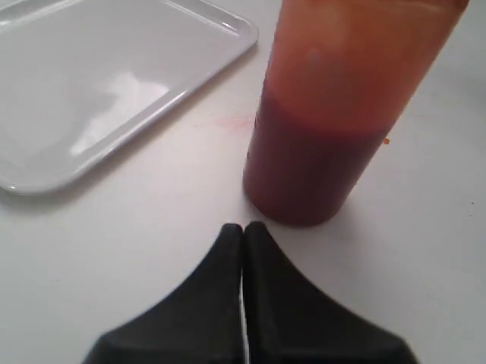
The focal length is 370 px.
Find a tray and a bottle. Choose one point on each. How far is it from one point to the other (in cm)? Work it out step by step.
Tray: at (99, 99), depth ≈ 28.5 cm
Bottle: at (342, 99), depth ≈ 14.9 cm
Gap in the image plane ≈ 14.9 cm
Depth gap = 28.5 − 14.9 = 13.6 cm
Straight-line distance = √(gap in the image plane² + depth gap²) = √(14.9² + 13.6²) = 20.2 cm
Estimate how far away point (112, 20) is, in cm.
35.2
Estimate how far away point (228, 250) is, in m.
0.104
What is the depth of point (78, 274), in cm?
20.0
